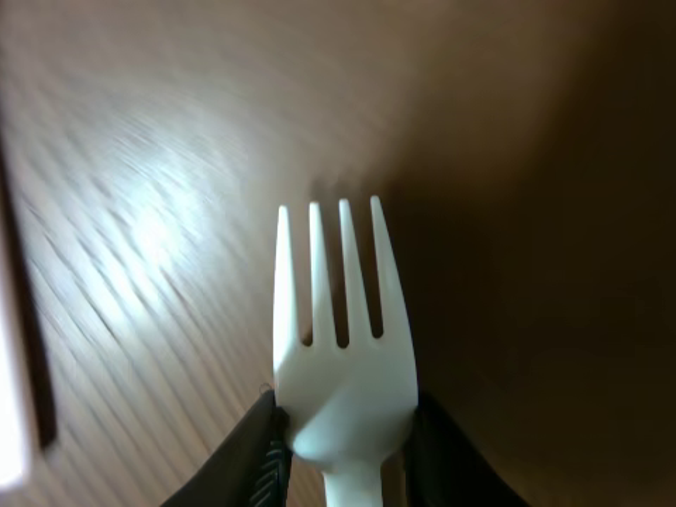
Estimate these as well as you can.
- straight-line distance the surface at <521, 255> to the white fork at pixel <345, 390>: 4.3 centimeters
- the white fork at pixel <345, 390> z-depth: 7.9 centimeters
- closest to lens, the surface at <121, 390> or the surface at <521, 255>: the surface at <521, 255>
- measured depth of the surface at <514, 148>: 8.1 centimeters
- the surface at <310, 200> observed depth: 8.8 centimeters
